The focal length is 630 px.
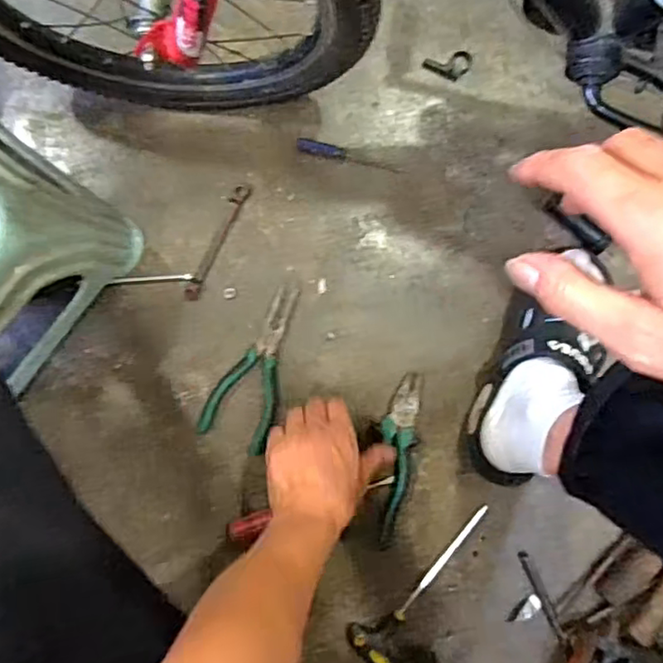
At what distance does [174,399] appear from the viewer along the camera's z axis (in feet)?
2.37

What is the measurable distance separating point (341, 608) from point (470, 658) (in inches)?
6.05

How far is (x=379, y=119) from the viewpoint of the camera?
72.5cm

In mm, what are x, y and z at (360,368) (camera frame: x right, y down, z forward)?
(33, 41, 721)

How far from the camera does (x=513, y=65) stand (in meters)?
0.73

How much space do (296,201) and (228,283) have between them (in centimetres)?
12.2

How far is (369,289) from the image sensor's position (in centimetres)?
72.6

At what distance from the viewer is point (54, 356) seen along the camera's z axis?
0.70 m

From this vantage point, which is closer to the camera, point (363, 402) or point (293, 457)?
point (293, 457)

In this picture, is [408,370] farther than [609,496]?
Yes

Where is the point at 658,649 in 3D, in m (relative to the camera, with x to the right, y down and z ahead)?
(0.352, 0.340, 0.708)

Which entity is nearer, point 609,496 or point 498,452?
point 609,496

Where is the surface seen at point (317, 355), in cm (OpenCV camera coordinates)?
(-1.6, 2.6, 72.1)

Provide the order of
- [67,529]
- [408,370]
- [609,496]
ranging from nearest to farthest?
1. [67,529]
2. [609,496]
3. [408,370]

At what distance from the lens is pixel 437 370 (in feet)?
2.38

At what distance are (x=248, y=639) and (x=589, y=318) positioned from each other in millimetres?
259

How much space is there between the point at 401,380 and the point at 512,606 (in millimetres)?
285

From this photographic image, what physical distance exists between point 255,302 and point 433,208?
0.24 m

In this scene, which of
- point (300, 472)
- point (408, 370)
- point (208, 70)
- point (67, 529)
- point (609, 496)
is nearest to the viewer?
point (67, 529)

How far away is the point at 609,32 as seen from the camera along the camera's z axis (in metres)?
0.49

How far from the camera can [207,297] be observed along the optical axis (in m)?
0.72

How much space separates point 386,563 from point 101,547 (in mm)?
359

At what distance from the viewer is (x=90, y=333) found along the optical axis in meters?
0.71
